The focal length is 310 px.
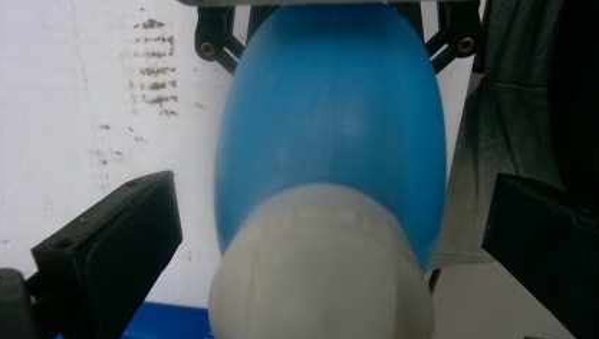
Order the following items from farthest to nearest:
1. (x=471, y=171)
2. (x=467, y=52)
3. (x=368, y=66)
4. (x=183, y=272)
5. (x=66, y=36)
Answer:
1. (x=471, y=171)
2. (x=183, y=272)
3. (x=66, y=36)
4. (x=467, y=52)
5. (x=368, y=66)

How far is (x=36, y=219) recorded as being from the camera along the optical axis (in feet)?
0.979

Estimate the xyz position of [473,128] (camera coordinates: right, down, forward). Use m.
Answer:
(0.219, -0.052, 0.391)

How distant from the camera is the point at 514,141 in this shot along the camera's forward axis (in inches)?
14.22

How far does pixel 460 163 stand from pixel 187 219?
0.332 m

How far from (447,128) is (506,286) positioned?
102.8 cm

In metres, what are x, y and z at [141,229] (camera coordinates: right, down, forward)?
(-0.038, 0.014, 0.075)

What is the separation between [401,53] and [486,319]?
1257 millimetres

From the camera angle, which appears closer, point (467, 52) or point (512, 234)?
point (512, 234)

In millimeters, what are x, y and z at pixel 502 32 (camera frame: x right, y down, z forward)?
(222, -151, 340)

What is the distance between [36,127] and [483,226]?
486mm

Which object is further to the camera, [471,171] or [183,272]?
[471,171]

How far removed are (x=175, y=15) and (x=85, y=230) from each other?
219 mm

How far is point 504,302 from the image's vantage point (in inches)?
40.15

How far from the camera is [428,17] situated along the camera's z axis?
0.221 metres

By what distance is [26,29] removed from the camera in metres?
0.245

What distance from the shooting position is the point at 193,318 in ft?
0.992

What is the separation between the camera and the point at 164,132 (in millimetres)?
261

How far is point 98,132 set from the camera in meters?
0.266

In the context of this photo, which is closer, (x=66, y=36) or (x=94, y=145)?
(x=66, y=36)

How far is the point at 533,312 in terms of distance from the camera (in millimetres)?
1023

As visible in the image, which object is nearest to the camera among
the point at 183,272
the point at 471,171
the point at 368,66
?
the point at 368,66

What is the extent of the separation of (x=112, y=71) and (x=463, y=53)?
252 millimetres
